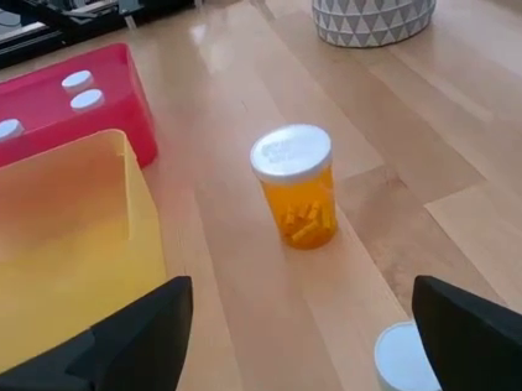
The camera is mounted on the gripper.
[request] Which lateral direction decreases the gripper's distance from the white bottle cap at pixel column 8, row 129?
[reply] Left
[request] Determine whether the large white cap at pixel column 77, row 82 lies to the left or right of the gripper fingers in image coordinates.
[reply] Left
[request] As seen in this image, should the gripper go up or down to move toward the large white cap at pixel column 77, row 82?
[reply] Up
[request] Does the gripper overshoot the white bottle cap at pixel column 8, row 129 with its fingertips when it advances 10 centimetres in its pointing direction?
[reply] No
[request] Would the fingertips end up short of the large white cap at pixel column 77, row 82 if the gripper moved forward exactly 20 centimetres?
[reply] Yes
